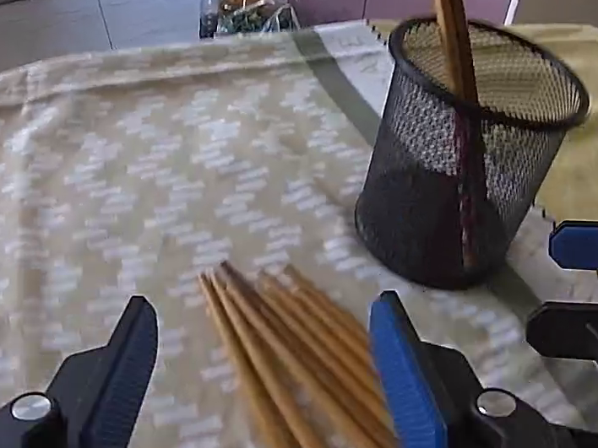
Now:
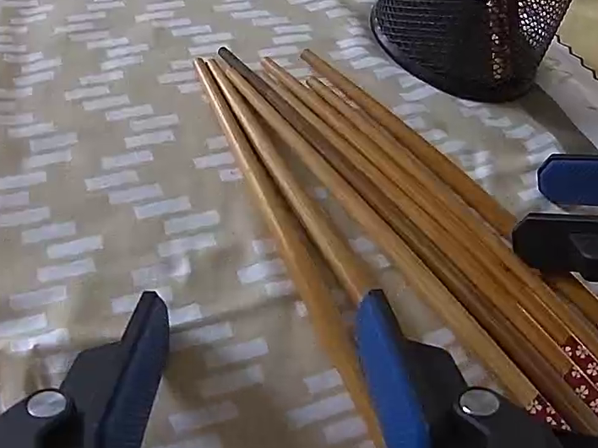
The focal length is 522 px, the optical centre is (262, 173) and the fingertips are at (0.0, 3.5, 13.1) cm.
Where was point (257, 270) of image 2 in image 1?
out of view
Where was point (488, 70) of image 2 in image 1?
[458, 264]
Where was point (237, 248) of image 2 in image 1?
out of view
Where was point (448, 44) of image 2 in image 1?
[422, 247]
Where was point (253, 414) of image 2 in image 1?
out of view
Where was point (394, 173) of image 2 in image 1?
[363, 375]
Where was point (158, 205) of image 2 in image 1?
[172, 412]
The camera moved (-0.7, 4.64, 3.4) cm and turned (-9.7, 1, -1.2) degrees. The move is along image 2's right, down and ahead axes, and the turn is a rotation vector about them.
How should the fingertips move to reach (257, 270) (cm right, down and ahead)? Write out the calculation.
Same point in image 1: out of view, so can't triangulate
Depth ≈ 13.9 cm
Right of the camera = (x − centre x) × depth ÷ focal length = (257 − 262) × 13.9 ÷ 522 = -0.1 cm
Down from the camera = (y − centre y) × depth ÷ focal length = (270 − 173) × 13.9 ÷ 522 = 2.6 cm
Offset = (right, down, depth) − fingertips = (-0.1, 2.6, 13.9) − (0.0, 3.5, 13.1) = (-0.1, -0.9, 0.8) cm
Between the fingers? maybe
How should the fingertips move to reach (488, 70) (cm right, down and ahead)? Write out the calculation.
Same point in image 1: (458, 264)
Lens distortion: too large to triangulate
Depth ≈ 18.9 cm
Right of the camera ≈ 8.9 cm
Down from the camera ≈ -4.1 cm
Offset = (right, down, depth) − fingertips = (8.9, -4.1, 18.9) − (0.0, 3.5, 13.1) = (8.9, -7.6, 5.8) cm
Between the fingers? no
